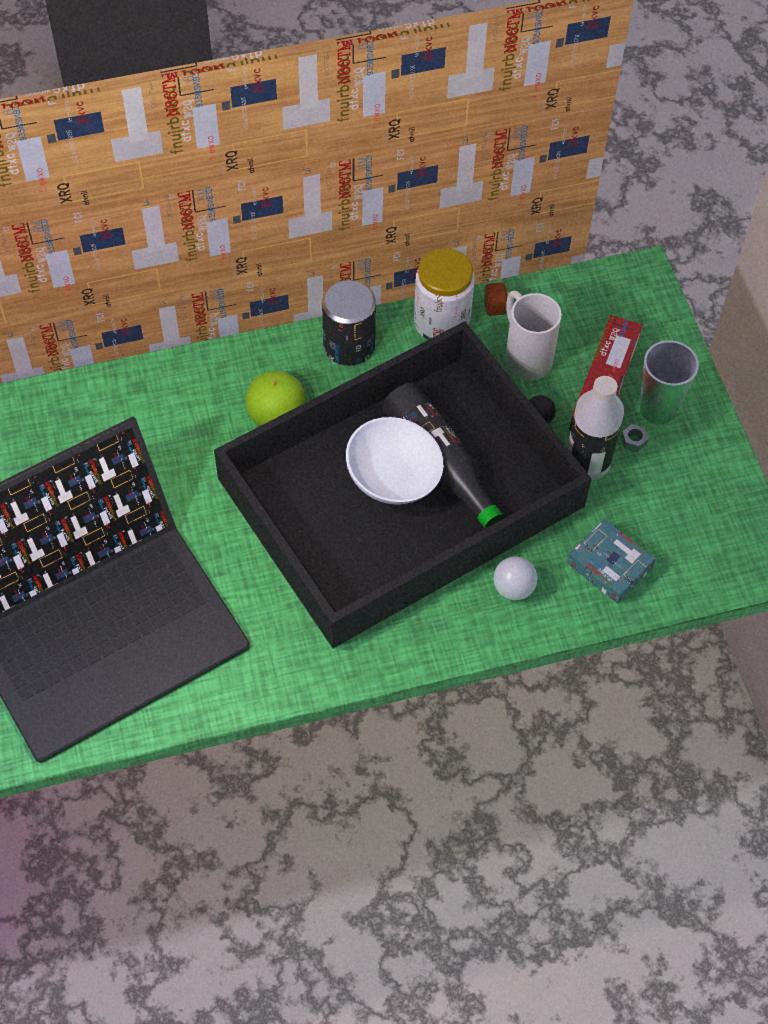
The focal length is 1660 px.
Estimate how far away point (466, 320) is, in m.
2.356
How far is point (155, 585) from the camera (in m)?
2.170
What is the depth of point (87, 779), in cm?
289.0
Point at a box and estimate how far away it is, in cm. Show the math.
Position in the image: (610, 561)
Opposite edges: (584, 539), (637, 582)
Apparent size = √((637 - 584)² + (582 - 539)²) = 68 px
Physical size ≈ 9.0 cm
Depth = focal length · physical size / apparent size = 1660 · 9.0 / 68 = 219.7 cm
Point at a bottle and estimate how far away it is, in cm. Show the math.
Position in the image: (451, 449)
Opposite edges: (395, 390), (495, 522)
Apparent size = √((495 - 395)² + (522 - 390)²) = 166 px
Physical size ≈ 23.5 cm
Depth = focal length · physical size / apparent size = 1660 · 23.5 / 166 = 235.0 cm
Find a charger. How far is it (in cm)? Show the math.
Position in the image: (495, 298)
Opposite edges: (497, 283), (497, 314)
Apparent size = 314 - 283 = 31 px
Physical size ≈ 4.4 cm
Depth = focal length · physical size / apparent size = 1660 · 4.4 / 31 = 235.6 cm
